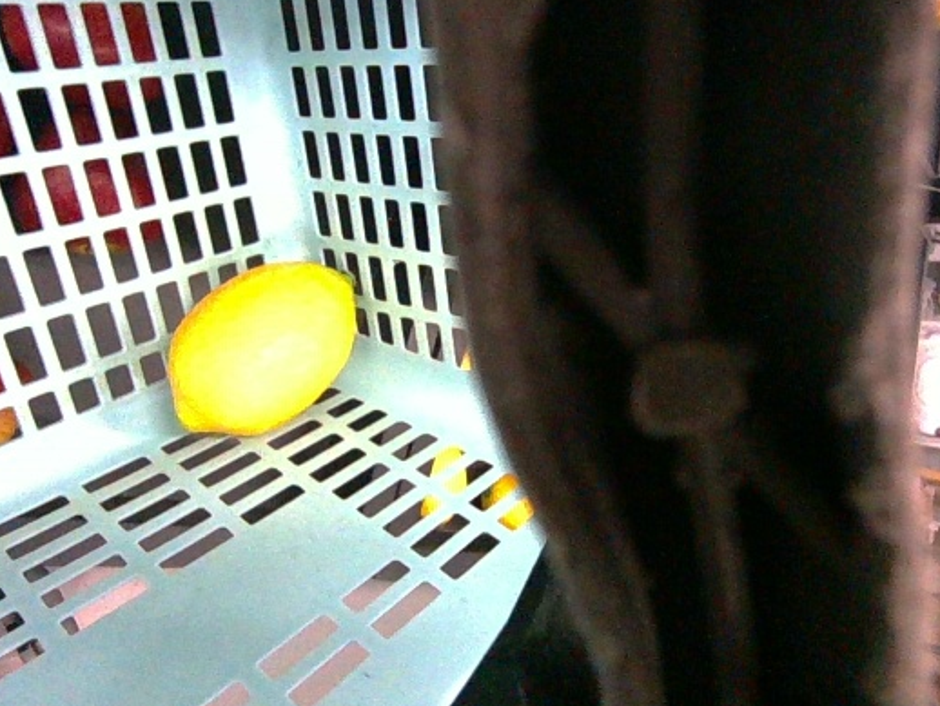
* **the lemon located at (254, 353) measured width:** 6.9 centimetres
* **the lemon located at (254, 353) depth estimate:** 28.4 centimetres
